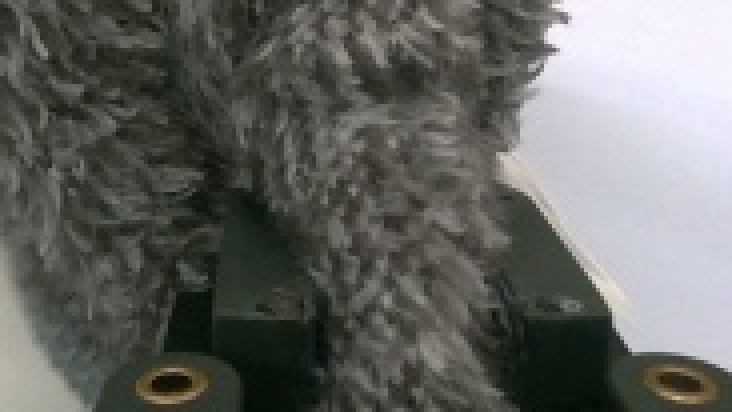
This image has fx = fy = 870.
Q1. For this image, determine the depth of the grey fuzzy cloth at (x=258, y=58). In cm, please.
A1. 9 cm

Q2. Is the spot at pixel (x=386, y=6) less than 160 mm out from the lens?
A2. yes

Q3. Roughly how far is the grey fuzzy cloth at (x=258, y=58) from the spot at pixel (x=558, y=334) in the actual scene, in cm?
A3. 4 cm

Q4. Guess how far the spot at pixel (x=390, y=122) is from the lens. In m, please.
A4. 0.08 m

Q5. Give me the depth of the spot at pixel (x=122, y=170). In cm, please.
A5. 9 cm

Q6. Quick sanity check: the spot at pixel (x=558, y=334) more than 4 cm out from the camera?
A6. yes

